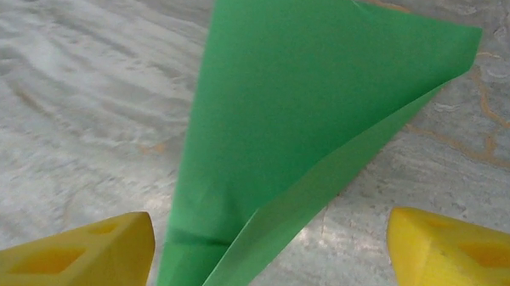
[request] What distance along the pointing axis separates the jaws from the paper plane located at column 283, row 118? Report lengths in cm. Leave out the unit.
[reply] 4.4
